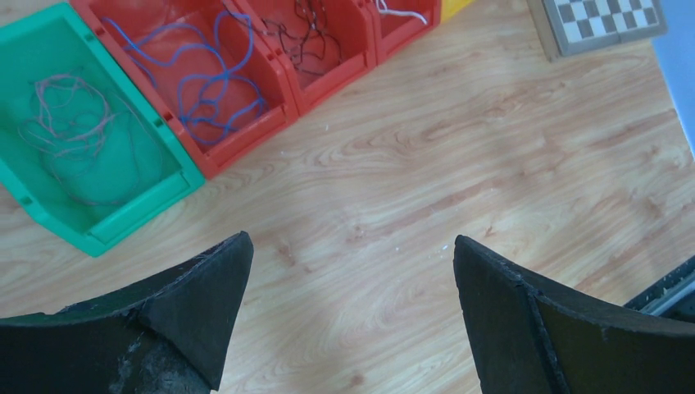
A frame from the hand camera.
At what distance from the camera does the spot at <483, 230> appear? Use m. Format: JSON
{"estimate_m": 0.497}

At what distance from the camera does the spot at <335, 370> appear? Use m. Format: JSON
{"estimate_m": 0.408}

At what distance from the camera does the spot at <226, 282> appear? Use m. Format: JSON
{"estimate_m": 0.120}

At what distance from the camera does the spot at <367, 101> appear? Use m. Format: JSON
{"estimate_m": 0.462}

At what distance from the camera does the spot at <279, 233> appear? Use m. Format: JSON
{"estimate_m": 0.406}

